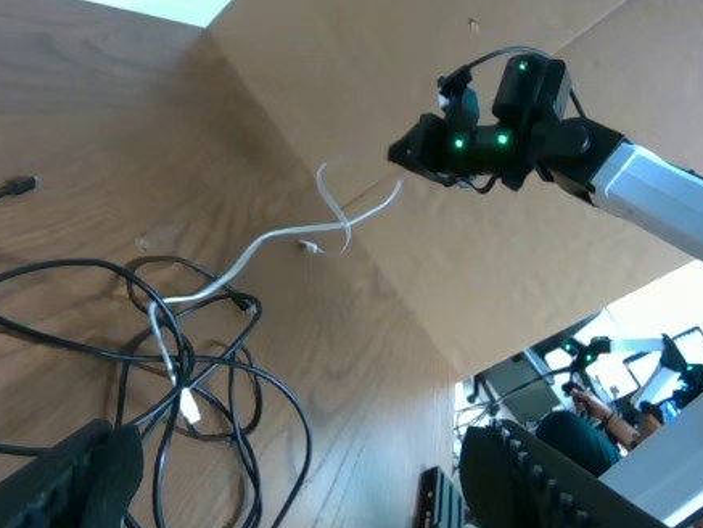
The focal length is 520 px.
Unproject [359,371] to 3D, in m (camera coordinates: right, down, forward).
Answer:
(0.009, 0.142, 0.698)

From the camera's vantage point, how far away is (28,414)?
295 millimetres

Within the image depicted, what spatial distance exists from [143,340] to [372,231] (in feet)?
2.05

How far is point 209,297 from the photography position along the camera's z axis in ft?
1.68

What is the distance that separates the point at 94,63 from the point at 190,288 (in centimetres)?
29.2

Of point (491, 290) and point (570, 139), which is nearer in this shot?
point (570, 139)

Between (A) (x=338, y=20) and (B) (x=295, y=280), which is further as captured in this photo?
(A) (x=338, y=20)

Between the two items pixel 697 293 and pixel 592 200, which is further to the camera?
pixel 697 293

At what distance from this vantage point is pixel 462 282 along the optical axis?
984 mm

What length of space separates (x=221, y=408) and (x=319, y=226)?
1.519 feet

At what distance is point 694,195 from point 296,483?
16.63 inches

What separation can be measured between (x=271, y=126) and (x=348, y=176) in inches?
6.55

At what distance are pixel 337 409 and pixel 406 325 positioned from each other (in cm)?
37.6

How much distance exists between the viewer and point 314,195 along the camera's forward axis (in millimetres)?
929

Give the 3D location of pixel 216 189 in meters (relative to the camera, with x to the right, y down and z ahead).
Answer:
(-0.169, -0.093, 0.640)

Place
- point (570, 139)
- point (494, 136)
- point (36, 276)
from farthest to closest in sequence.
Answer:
point (494, 136), point (570, 139), point (36, 276)

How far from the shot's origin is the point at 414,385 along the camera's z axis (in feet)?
2.71

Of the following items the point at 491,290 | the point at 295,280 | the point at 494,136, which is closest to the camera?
the point at 494,136

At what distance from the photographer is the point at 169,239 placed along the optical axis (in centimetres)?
50.6

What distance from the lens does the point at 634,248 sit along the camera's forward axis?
913 mm

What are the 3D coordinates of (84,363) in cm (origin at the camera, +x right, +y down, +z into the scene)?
(-18.6, 6.9, 34.7)

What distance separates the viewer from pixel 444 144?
0.62 m

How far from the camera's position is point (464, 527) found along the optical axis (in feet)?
2.07
